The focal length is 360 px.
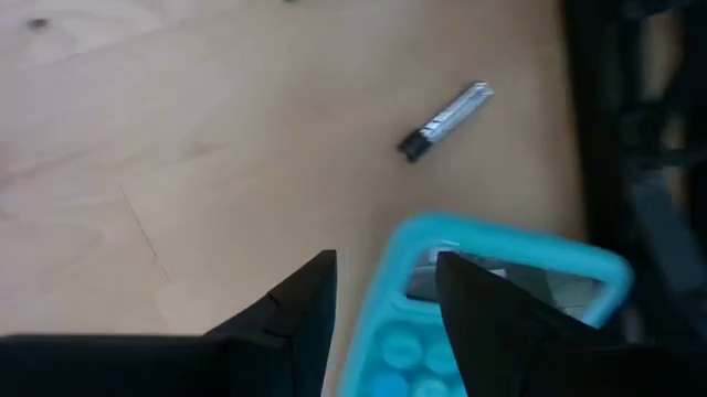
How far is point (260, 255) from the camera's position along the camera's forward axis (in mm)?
162

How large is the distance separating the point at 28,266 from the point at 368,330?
0.481 ft

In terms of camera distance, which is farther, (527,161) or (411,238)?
(527,161)

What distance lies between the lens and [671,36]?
0.493 ft

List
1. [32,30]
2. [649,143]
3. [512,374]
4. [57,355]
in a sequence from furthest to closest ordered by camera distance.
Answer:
[649,143] → [32,30] → [512,374] → [57,355]

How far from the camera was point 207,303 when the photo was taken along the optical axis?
16.5 cm

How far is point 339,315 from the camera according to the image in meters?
0.177

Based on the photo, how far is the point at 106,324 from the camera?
0.160 metres

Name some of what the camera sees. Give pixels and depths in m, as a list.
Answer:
- blue calculator (402, 347): 0.161 m

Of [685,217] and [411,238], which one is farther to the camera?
[685,217]

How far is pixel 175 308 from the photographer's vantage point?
163mm

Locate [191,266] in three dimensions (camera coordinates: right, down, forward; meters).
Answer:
(-0.073, 0.029, 0.159)

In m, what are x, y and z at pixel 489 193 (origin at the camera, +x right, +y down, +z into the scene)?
(0.064, -0.004, 0.171)

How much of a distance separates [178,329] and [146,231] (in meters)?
0.050

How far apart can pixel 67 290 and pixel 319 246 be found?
110mm

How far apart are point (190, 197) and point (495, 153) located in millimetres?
138

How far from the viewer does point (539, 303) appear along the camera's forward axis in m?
0.071

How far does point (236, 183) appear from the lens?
152 millimetres
